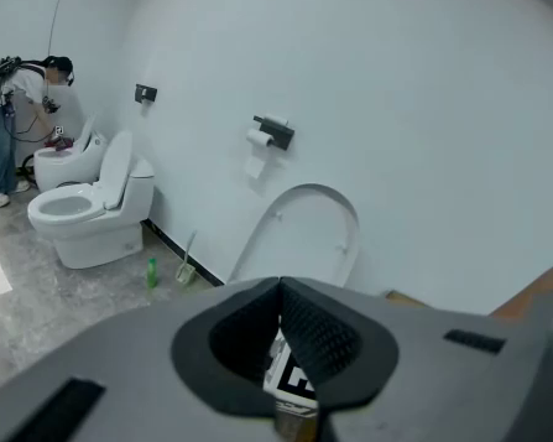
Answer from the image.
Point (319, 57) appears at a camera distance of 594 millimeters.
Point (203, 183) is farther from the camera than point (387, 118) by 443 millimeters.
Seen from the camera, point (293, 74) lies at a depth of 661 millimeters.
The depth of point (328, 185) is 762 millimeters.
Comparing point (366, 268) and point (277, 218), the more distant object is point (366, 268).
